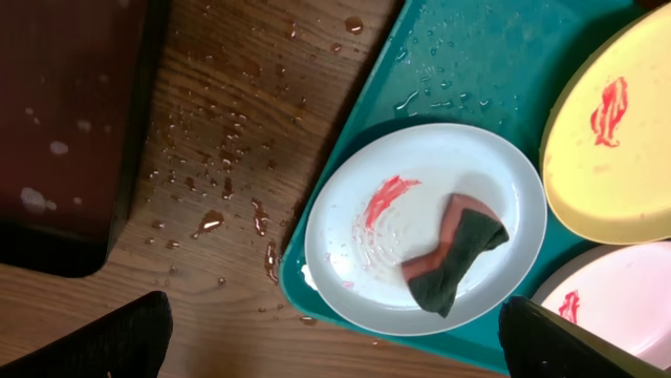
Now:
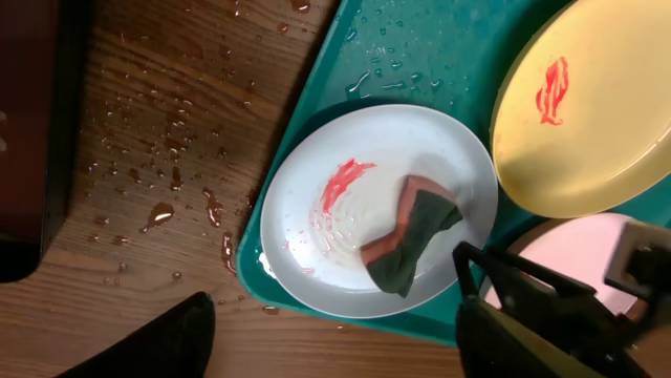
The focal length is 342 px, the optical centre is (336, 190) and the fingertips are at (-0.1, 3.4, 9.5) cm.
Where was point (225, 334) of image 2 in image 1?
[263, 341]
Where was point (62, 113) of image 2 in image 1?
[133, 126]
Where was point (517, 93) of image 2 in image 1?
[571, 113]
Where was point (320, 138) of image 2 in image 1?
[367, 154]
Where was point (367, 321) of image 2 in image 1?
[404, 339]
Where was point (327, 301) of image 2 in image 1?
[365, 316]
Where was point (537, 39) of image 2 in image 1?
[596, 58]
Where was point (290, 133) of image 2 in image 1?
[339, 149]
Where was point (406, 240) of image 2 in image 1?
[449, 259]
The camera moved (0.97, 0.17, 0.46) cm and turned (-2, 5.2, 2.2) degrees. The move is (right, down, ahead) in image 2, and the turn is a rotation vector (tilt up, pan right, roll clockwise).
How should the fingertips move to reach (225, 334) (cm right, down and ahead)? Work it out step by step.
In image 1: (263, 341)
Lens distortion: small
Without the rotation = (263, 341) rotated by (2, -5.2, -2.2) degrees = (237, 334)
Disparity in x = 237 - 225 = 12 px
Pixels from centre = 237 - 336 = -99 px
Depth = (focal length * move right - pixels from centre * move ahead) / disparity = (342 * 0.97 - (-99) * 0.46) / 12 = (331.74 - (-45.54)) / 12 = 377.28 / 12 = 31.4 cm
Right of the camera ≈ -10.3 cm
Down from the camera ≈ 13.4 cm
Offset = (right, down, depth) - fingertips = (-10.3, 13.4, 31.4) - (-0.1, 3.4, 9.5) = (-10.2, 10.0, 21.9) cm
Between the fingers? no
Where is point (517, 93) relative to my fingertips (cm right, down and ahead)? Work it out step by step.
In image 1: (571, 113)
Lens distortion: small
Without the rotation = (571, 113) rotated by (2, -5.2, -2.2) degrees = (527, 97)
Disparity in x = 527 - 517 = 10 px
Pixels from centre = 527 - 336 = 191 px
Depth = (focal length * move right - pixels from centre * move ahead) / disparity = (342 * 0.97 - 191 * 0.46) / 10 = (331.74 - 87.86) / 10 = 243.88 / 10 = 24.4 cm
Right of the camera = (x - centre x) * depth / focal length = (517 - 336) * 24.4 / 342 = 12.9 cm
Down from the camera = (y - centre y) * depth / focal length = (93 - 190) * 24.4 / 342 = -6.9 cm
Offset = (right, down, depth) - fingertips = (12.9, -6.9, 24.4) - (-0.1, 3.4, 9.5) = (13.0, -10.3, 14.9) cm
Between the fingers? no
